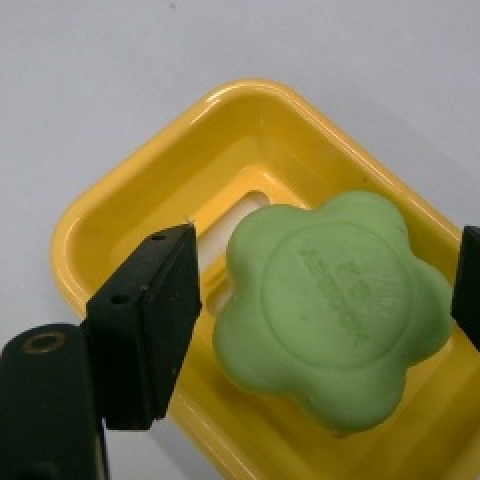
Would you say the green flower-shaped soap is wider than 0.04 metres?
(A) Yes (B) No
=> (A)
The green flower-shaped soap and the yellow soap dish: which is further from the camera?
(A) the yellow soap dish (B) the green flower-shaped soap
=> (A)
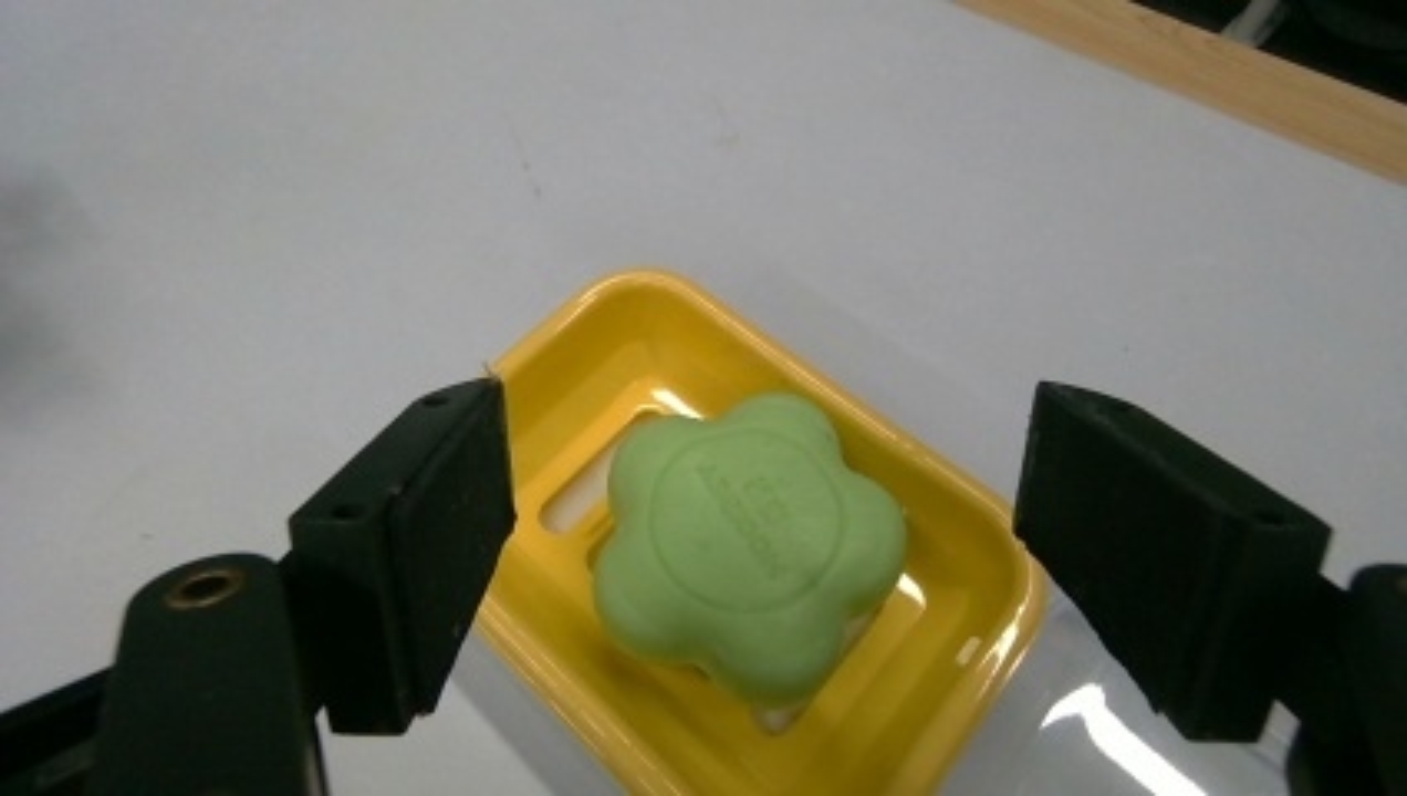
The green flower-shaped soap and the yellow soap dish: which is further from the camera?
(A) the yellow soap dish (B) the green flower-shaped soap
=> (A)
